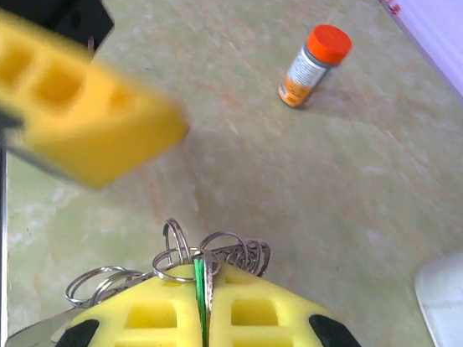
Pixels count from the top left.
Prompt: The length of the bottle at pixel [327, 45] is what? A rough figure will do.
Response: 5 inches.

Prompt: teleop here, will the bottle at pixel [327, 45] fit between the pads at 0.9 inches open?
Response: No.

